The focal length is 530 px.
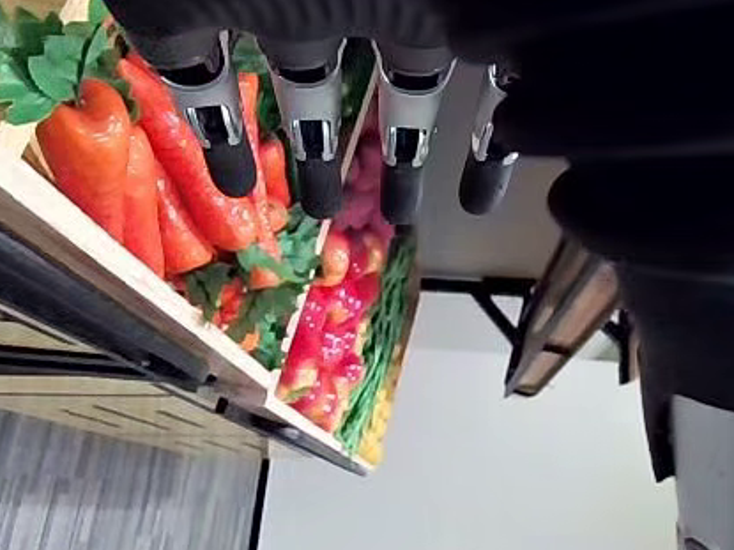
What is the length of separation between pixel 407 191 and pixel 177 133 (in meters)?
0.18

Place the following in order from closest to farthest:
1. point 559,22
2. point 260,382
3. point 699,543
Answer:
point 559,22, point 699,543, point 260,382

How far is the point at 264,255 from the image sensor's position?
44.1cm

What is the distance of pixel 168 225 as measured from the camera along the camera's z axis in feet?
1.11

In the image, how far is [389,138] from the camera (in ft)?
0.53

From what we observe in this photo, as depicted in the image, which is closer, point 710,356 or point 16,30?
point 710,356

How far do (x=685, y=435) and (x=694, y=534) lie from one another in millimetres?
35

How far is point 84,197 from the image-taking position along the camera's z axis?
0.27 meters

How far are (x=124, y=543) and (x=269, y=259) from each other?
121.0 centimetres

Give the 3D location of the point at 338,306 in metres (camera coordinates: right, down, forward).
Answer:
(-0.036, 0.043, 0.705)

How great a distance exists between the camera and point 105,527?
125.7cm

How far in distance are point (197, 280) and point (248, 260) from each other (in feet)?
0.17

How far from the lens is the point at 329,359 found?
71.9 cm

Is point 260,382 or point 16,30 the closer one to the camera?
point 16,30

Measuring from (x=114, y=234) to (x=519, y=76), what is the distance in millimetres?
278

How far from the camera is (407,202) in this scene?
189mm

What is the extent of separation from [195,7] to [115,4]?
0.57 inches

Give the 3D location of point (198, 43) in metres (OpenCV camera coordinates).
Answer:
(-0.033, -0.045, 0.112)

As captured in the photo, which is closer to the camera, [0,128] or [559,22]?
[559,22]

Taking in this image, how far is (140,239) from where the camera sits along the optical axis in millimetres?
318

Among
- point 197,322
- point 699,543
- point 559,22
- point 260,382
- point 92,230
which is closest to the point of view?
point 559,22

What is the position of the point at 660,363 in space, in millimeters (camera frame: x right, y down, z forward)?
(38, 11, 65)

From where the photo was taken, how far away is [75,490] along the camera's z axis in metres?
1.16
